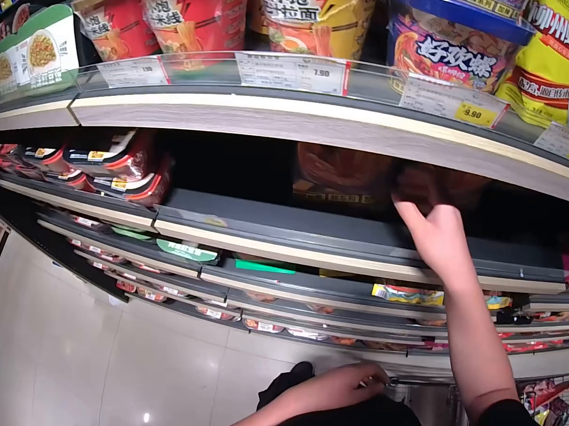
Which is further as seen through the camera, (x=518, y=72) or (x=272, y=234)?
(x=272, y=234)

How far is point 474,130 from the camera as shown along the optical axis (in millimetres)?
210

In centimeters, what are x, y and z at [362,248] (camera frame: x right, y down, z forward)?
(12.9, 5.9, 46.5)

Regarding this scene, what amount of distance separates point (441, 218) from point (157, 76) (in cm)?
37.7

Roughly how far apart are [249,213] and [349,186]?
0.202 metres

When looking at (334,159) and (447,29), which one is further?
(334,159)

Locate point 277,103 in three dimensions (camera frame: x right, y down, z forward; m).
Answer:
(-0.007, -0.090, 0.227)

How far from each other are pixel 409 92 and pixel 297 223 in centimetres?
36.3

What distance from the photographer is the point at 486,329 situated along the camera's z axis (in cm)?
31.4

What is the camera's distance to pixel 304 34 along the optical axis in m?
0.198

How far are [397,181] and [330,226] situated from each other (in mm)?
164

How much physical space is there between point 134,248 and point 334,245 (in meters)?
0.657

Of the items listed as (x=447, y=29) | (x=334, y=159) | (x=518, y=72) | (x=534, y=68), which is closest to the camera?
(x=447, y=29)

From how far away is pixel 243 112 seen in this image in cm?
23.7

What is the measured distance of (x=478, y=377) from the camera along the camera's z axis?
318mm

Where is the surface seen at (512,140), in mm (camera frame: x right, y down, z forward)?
(211, -70, 202)

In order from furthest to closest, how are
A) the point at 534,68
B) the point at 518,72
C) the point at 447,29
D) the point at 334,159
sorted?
the point at 334,159 > the point at 518,72 > the point at 534,68 > the point at 447,29

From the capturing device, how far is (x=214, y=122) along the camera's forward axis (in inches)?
9.98

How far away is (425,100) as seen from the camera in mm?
209

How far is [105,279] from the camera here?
4.916 feet

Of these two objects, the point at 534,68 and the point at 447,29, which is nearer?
the point at 447,29

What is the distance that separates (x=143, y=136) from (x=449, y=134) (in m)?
0.450

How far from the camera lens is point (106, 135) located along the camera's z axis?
0.414 m
